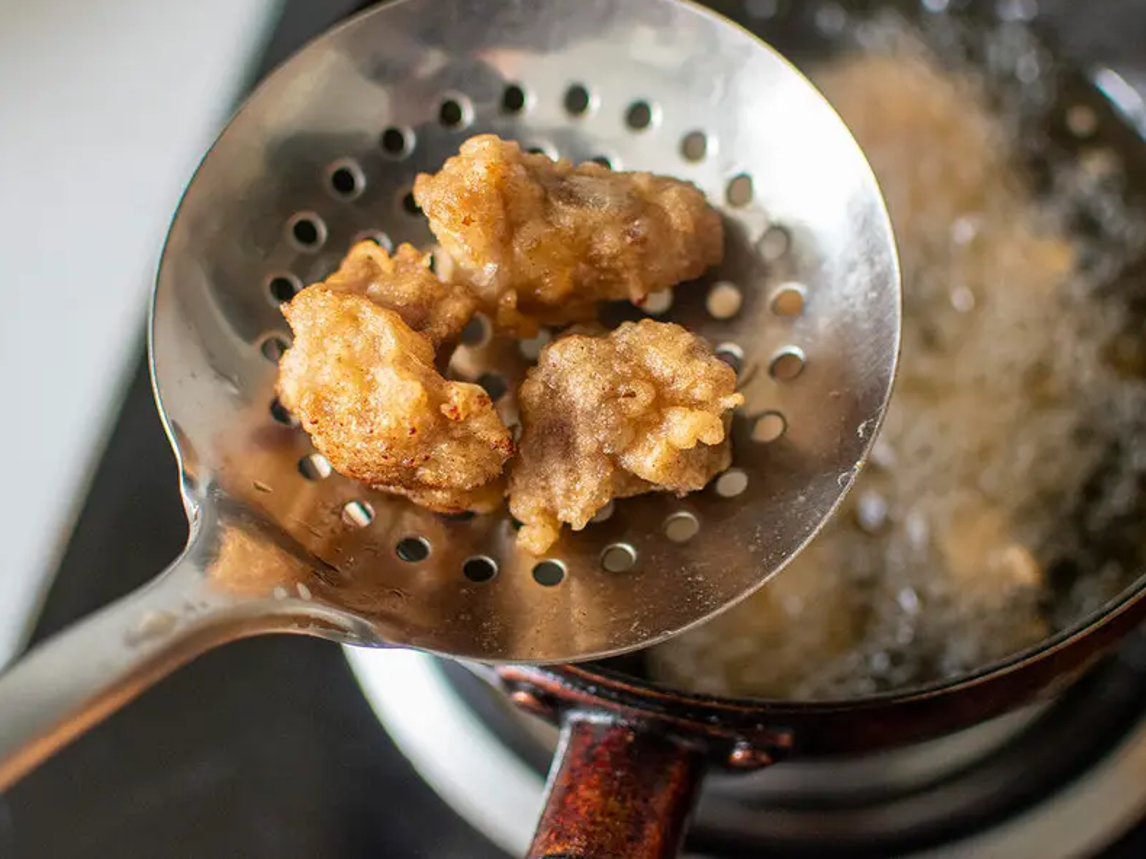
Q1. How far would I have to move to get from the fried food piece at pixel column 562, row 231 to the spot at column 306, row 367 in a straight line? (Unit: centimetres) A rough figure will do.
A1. 4 centimeters

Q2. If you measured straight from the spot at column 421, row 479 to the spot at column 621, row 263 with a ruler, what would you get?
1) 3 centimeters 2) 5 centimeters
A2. 2)

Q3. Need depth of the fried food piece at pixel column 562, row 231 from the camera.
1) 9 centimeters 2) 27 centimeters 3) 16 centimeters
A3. 2)

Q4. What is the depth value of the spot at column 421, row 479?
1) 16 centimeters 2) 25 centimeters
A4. 2)

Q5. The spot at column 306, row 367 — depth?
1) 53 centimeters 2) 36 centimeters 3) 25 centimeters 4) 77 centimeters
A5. 3)

